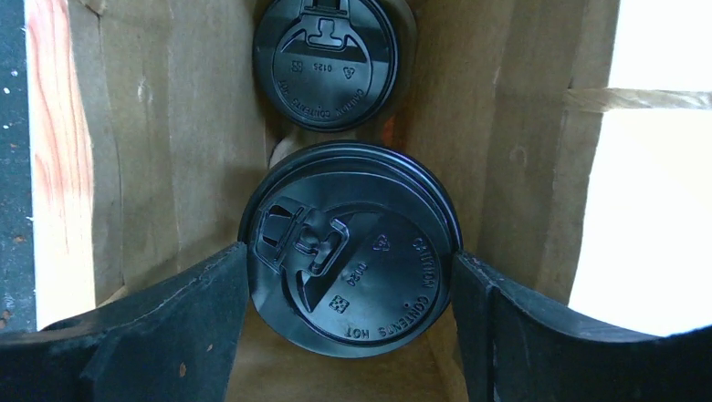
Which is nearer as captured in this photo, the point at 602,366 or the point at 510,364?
the point at 602,366

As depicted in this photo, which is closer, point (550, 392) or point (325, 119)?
point (550, 392)

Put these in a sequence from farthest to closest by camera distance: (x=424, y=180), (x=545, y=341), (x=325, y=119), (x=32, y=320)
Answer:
(x=32, y=320) > (x=325, y=119) > (x=424, y=180) > (x=545, y=341)

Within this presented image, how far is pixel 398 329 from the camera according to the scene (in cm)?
14.7

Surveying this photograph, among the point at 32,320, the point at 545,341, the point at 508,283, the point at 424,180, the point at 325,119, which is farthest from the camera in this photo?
the point at 32,320

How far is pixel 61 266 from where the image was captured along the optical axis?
26.8 centimetres

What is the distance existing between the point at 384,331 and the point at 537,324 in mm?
83

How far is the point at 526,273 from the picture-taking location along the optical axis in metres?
0.124

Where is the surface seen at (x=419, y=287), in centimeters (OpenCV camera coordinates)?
(2.3, 3.2, 14.3)

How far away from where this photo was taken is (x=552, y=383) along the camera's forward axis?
0.063 metres

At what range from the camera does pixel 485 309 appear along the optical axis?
9.9cm

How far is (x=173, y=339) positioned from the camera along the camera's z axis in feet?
0.295

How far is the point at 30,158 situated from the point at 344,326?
23.6 cm

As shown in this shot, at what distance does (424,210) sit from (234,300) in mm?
70

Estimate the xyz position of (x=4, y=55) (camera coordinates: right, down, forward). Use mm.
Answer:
(-208, -86, 236)

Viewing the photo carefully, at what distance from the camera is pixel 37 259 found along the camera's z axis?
10.18 inches

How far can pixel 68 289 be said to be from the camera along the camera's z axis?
27.3 centimetres

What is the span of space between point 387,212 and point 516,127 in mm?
53

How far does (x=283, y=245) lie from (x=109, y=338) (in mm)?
76

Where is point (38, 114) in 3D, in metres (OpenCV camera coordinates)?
(-0.193, -0.053, 0.241)

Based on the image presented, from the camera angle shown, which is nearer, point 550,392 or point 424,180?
point 550,392

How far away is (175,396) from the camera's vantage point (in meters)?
0.091
